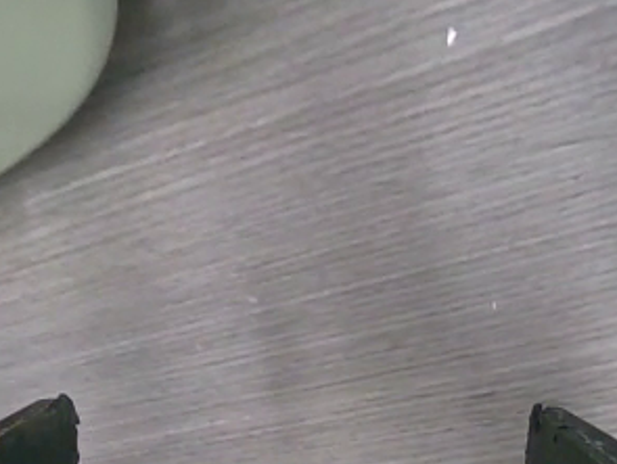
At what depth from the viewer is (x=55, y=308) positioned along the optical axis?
0.264m

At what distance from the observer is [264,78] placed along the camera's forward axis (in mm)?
245

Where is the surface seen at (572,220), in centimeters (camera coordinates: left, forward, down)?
(-6.8, 21.2, -0.3)

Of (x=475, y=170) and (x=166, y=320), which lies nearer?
(x=475, y=170)

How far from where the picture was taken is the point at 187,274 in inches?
9.79

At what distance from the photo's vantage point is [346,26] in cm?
23.8

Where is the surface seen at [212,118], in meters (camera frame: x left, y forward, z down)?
(0.029, 0.250, -0.033)

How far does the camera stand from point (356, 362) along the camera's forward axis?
22.8 cm

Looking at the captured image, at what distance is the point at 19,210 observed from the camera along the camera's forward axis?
0.892ft

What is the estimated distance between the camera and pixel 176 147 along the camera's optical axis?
253 millimetres

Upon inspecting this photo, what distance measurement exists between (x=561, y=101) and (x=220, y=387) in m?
0.124

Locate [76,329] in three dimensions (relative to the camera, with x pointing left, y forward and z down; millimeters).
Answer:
(74, 261, 31)

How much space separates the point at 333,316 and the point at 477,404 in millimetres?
47

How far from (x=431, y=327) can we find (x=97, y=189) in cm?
11.5

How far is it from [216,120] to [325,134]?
35 mm

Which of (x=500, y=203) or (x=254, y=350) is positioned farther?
(x=254, y=350)

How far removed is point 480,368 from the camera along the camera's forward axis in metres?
0.216

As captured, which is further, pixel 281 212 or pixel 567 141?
pixel 281 212

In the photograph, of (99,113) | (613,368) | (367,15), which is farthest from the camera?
(99,113)

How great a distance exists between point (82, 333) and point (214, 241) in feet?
0.180

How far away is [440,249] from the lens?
22.3cm

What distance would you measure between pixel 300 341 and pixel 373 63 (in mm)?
80

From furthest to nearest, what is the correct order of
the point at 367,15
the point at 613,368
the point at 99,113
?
the point at 99,113 → the point at 367,15 → the point at 613,368
